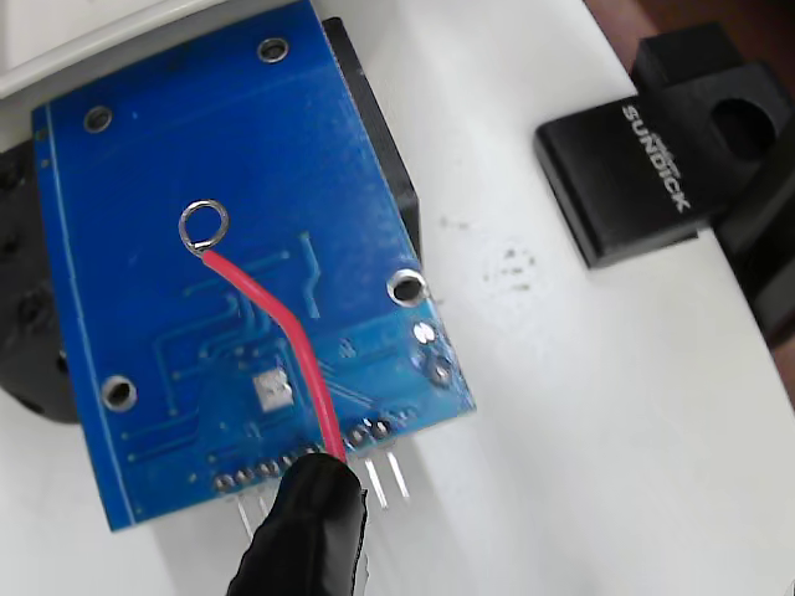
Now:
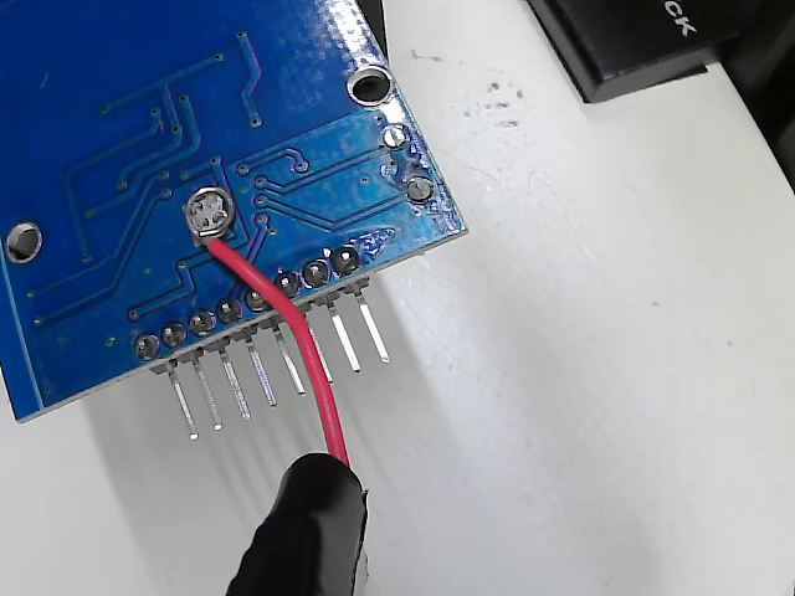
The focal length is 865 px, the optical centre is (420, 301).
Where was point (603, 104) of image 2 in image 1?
[603, 269]
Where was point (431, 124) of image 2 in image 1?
[455, 288]
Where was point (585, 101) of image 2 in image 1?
[588, 266]
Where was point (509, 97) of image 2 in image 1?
[523, 263]
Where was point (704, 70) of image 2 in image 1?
[697, 236]
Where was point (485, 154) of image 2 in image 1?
[499, 314]
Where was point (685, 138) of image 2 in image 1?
[672, 301]
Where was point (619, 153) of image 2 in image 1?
[614, 315]
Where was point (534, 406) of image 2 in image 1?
[526, 526]
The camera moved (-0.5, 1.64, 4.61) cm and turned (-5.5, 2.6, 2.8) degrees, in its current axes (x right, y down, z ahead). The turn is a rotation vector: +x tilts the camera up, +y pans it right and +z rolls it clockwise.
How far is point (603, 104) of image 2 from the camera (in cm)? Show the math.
In image 1: (603, 269)
Lens distortion: too large to triangulate
Depth by eye ~ 23.3 cm
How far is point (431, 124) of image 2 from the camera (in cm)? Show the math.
In image 1: (455, 288)
Lens distortion: small
Corrected for the turn = (455, 288) rotated by (5.5, -2.6, -2.8) degrees = (413, 204)
Shift in y = 204 - 124 = 80 px
Pixels from centre = 204 - 301 = -97 px
Depth = (focal length * move down - pixels from centre * move ahead) / shift = (865 * 1.64 - (-97) * 4.61) / 80 = (1418.6 - (-447.17)) / 80 = 1865.77 / 80 = 23.3 cm
